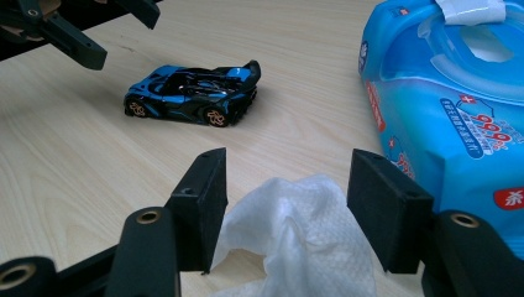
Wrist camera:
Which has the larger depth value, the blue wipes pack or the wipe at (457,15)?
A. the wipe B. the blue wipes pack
A
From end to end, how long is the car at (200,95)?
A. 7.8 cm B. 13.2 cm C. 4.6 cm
B
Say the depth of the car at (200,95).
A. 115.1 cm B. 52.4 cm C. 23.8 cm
C
